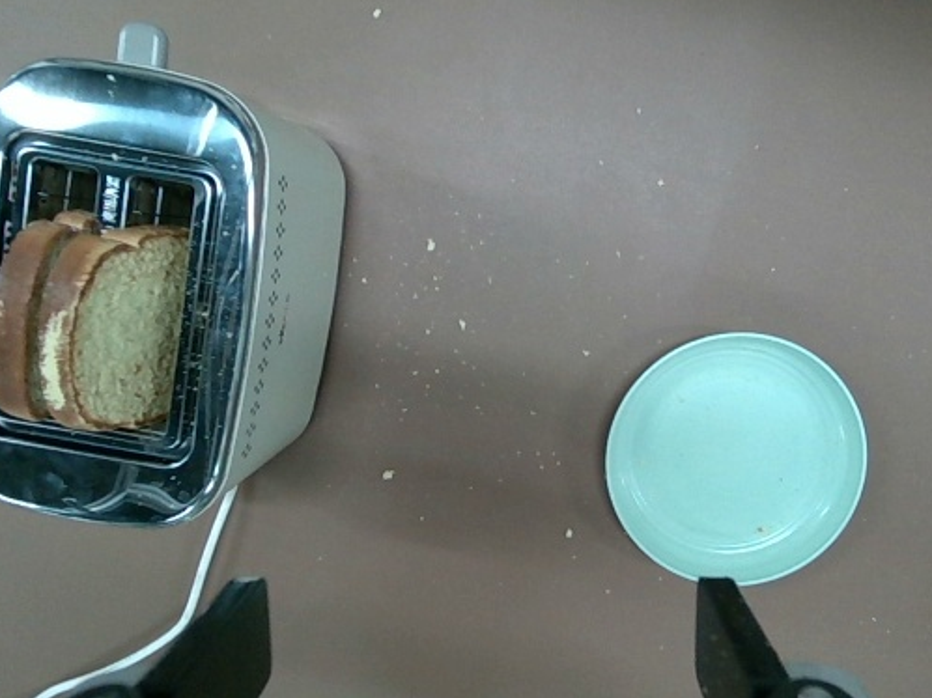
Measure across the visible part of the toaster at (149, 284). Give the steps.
Real size ~ 24.3 cm
Opposite edges: (122, 522), (173, 74)
Size in the image = sqrt((173 - 122)**2 + (522 - 74)**2) = 451 px
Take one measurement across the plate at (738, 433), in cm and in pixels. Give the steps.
Real size ~ 20.0 cm
Opposite edges: (607, 446), (866, 469)
Size in the image = sqrt((866 - 607)**2 + (469 - 446)**2) = 260 px
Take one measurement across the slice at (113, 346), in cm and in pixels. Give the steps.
Real size ~ 10.1 cm
Opposite edges: (113, 232), (113, 428)
Size in the image = 428 - 232 = 196 px
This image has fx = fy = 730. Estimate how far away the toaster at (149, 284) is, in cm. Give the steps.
Distance = focal length * real size / size in the image = 730 * 24.3 / 451 = 39.3 cm
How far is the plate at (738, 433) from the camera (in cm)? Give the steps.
Distance = focal length * real size / size in the image = 730 * 20.0 / 260 = 56.2 cm
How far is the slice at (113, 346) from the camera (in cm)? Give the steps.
Distance = focal length * real size / size in the image = 730 * 10.1 / 196 = 37.6 cm
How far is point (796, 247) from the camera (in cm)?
55.4
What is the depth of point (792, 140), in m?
0.55
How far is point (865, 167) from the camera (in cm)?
54.7
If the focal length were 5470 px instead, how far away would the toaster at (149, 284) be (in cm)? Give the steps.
Distance = focal length * real size / size in the image = 5470 * 24.3 / 451 = 294.7 cm
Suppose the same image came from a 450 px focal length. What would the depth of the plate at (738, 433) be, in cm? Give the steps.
Distance = focal length * real size / size in the image = 450 * 20.0 / 260 = 34.6 cm
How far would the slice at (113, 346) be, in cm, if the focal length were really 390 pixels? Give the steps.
Distance = focal length * real size / size in the image = 390 * 10.1 / 196 = 20.1 cm
